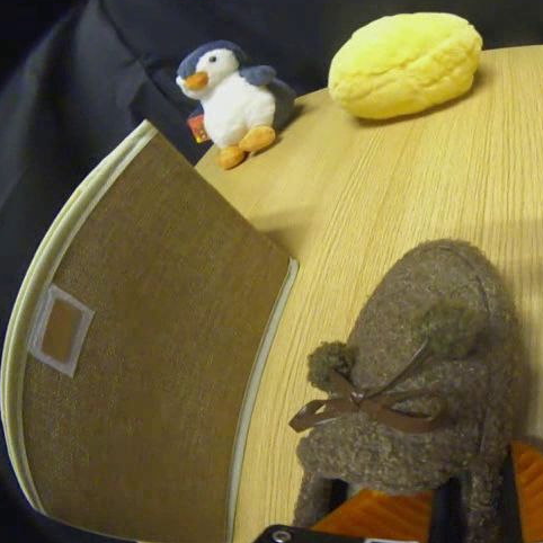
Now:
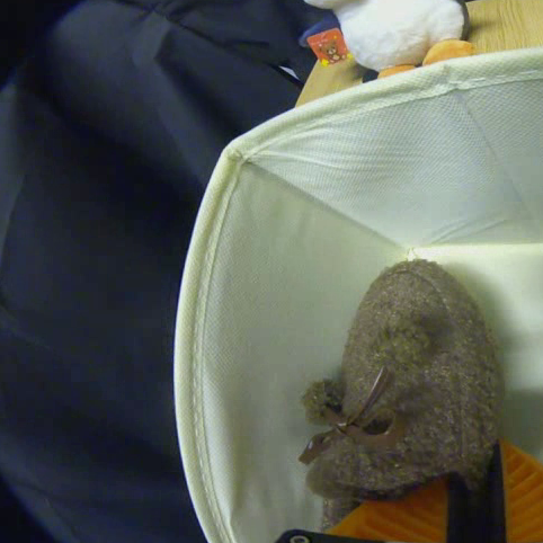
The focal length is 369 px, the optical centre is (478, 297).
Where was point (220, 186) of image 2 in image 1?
[72, 204]
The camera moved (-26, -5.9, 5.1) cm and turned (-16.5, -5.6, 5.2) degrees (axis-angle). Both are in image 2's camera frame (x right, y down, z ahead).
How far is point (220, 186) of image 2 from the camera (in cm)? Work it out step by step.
Same point in image 1: (72, 204)
Lens distortion: too large to triangulate
Depth ≈ 10.6 cm
